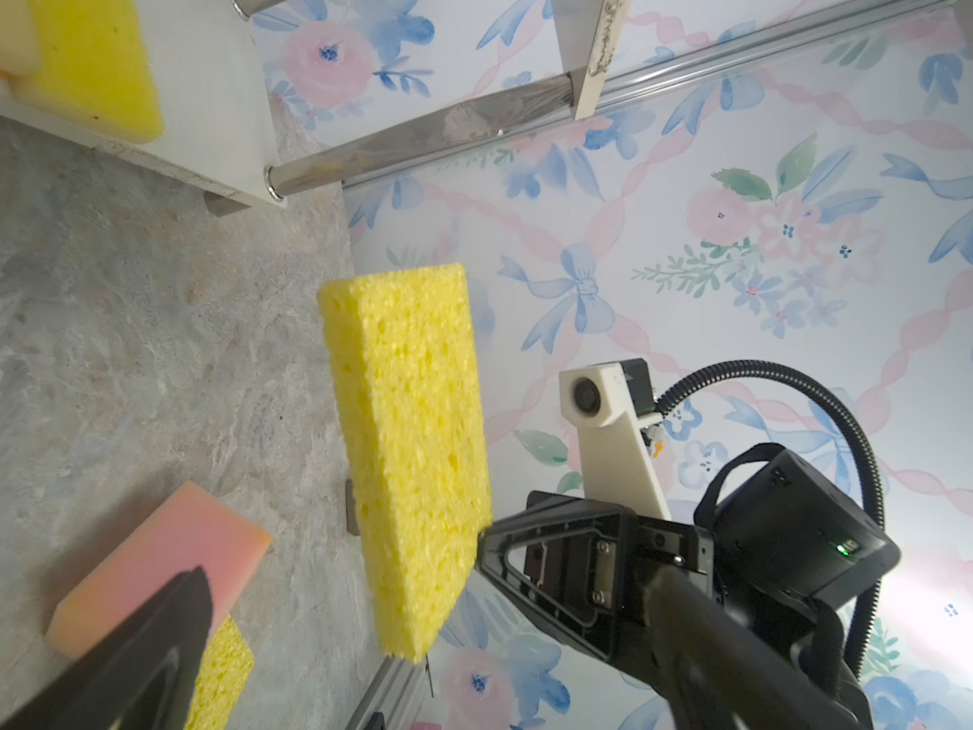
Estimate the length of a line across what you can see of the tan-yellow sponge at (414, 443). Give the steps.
True span ≈ 12.1 cm
Edge pixels: (390, 273), (440, 627)
Apparent span = √((440 - 390)² + (627 - 273)²) = 358 px
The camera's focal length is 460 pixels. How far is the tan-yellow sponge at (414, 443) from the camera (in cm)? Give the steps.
Distance = focal length · true span / apparent span = 460 · 12.1 / 358 = 15.5 cm
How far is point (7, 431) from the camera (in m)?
0.236
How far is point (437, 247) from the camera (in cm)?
82.1
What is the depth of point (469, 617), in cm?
74.2
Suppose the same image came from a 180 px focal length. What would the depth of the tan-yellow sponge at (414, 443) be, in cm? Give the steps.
Distance = focal length · true span / apparent span = 180 · 12.1 / 358 = 6.1 cm
